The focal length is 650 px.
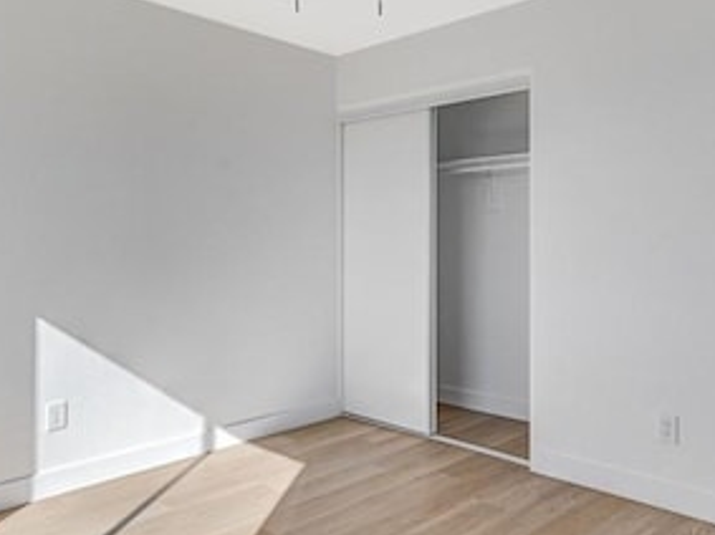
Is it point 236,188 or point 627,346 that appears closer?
point 627,346

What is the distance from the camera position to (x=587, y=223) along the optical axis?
305cm

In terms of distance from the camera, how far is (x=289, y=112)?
13.5 feet

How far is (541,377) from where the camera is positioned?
3275 mm

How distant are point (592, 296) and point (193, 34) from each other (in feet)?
8.37

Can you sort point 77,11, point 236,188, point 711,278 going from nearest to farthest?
point 711,278
point 77,11
point 236,188

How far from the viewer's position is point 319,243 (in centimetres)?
431

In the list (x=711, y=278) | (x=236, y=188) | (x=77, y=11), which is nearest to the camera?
(x=711, y=278)

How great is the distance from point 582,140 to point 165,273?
2260 mm

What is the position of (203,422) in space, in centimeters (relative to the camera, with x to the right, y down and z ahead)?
(-84, 86, 375)

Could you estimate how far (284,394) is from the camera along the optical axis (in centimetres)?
414

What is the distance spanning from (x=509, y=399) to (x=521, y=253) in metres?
1.00

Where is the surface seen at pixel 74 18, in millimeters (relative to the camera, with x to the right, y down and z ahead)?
(-1337, -1200, 3200)

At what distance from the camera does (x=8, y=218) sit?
3.04 metres

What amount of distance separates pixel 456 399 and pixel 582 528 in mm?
2089

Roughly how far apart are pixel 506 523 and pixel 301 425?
1.77 m

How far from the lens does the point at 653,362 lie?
9.28 ft

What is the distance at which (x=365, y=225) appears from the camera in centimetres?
428

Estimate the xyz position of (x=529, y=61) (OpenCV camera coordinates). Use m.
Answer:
(0.90, -1.07, 3.26)

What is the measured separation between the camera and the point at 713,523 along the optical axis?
2639 millimetres

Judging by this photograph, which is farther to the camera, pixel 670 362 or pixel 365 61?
pixel 365 61

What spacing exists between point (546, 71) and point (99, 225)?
2.36 m
